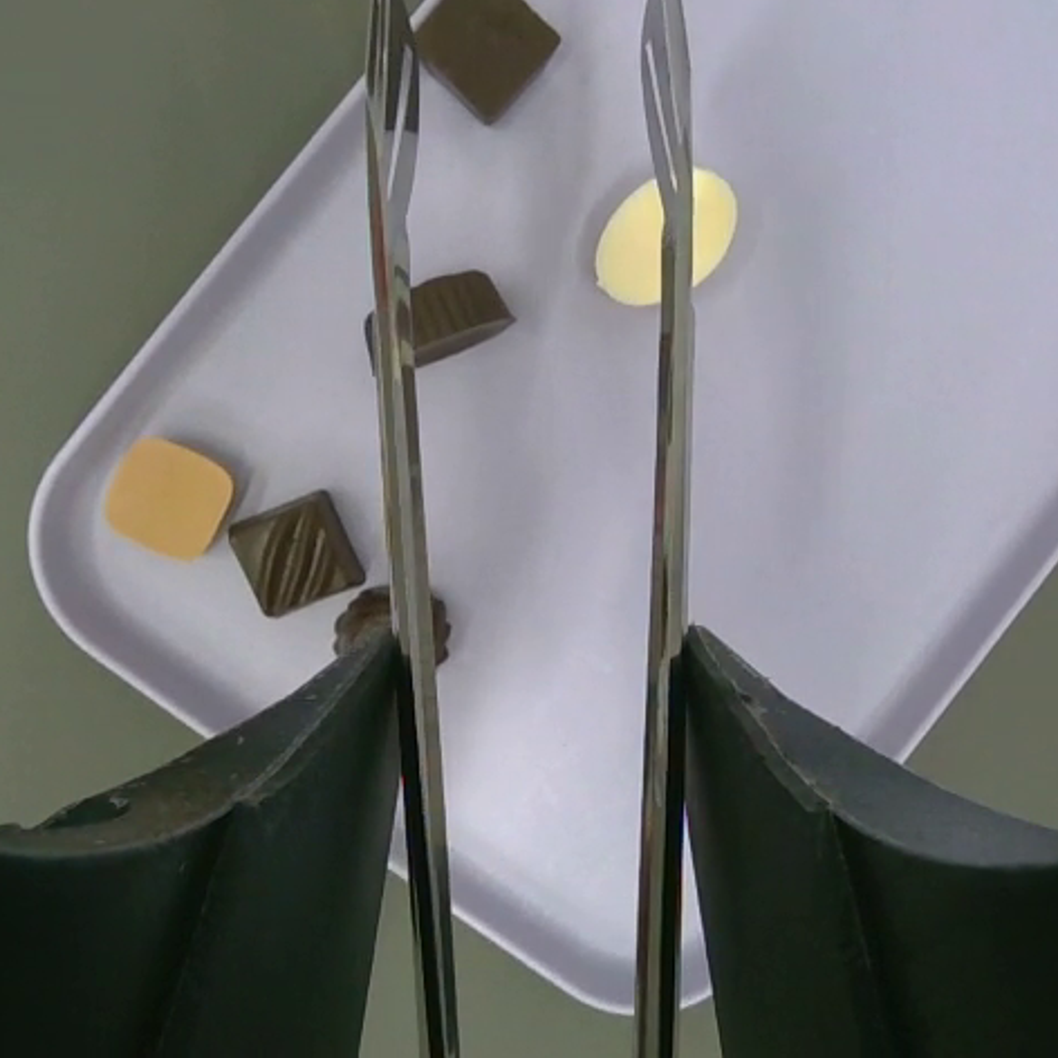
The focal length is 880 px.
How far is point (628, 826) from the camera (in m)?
0.244
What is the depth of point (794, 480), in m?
0.243
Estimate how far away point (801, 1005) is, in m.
0.074
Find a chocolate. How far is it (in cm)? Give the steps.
Position in the image: (297, 554)
Opposite edges: (245, 575), (345, 535)
Span in pixels = √((345 − 245)² + (575 − 535)²) = 108 px
Physical span ≈ 2.6 cm
Distance from the camera = focal length × physical span / span in pixels = 880 × 2.6 / 108 = 21.2 cm
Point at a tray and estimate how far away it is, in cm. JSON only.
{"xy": [1007, 189], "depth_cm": 24.5}
